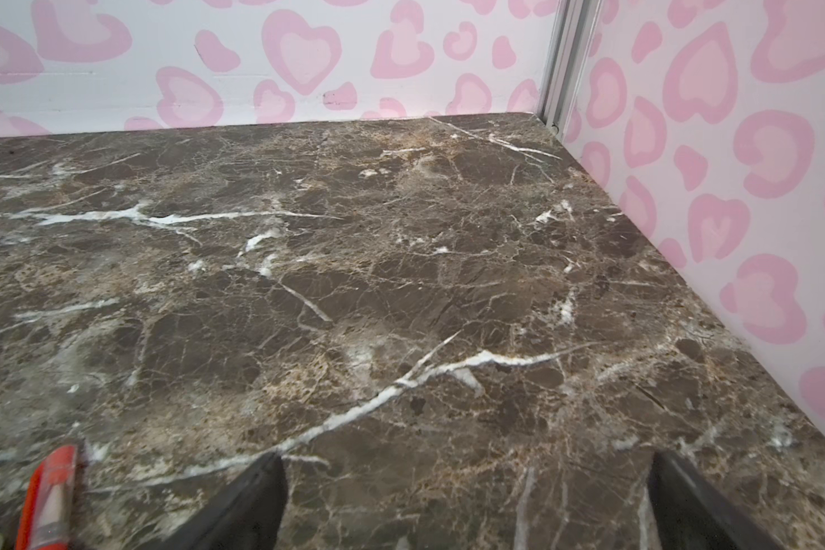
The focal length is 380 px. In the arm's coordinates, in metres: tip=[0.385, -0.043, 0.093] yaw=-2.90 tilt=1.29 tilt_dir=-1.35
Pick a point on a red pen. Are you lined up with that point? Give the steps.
Red pen: pixel (45, 514)
Spot straight below the gripper: (447, 535)
Offset right in the picture ~ -0.153 m
Offset up in the picture ~ 0.003 m
Picture right, in the arm's axes = (cos(yaw), sin(yaw)) = (cos(-2.90), sin(-2.90)) = (-0.971, -0.239)
Picture up, in the arm's axes = (-sin(yaw), cos(yaw)) = (0.239, -0.971)
Move = offset right * picture right + offset up * picture up = -0.153 * (-0.971, -0.239) + 0.003 * (0.239, -0.971) = (0.149, 0.034) m
Target = tip + move = (0.385, -0.043) + (0.149, 0.034) = (0.534, -0.009) m
Length of the move = sqrt(0.149**2 + 0.034**2) = 0.153 m
Lined up (within 0.02 m)? 0.153 >= 0.02, so no
